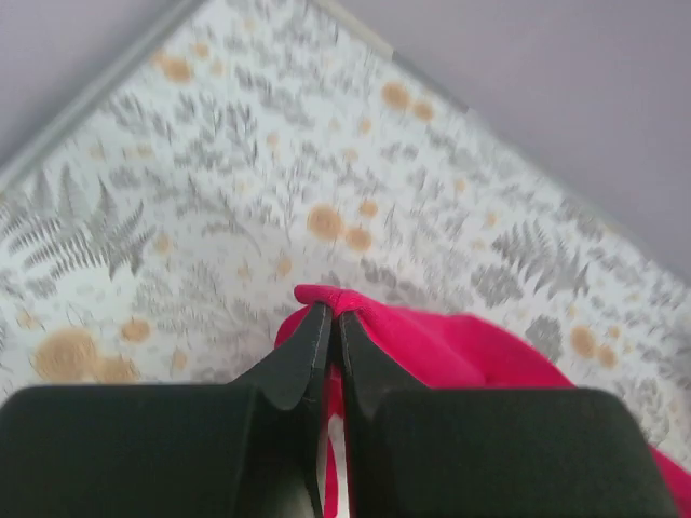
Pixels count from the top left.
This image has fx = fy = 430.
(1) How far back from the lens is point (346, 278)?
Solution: Approximately 0.443 m.
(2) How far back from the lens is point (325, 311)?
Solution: Approximately 0.133 m.
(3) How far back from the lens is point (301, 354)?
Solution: Approximately 0.096 m.
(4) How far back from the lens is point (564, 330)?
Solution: Approximately 0.519 m.
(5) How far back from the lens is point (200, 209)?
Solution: Approximately 0.412 m.
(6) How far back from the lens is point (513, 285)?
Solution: Approximately 0.512 m.
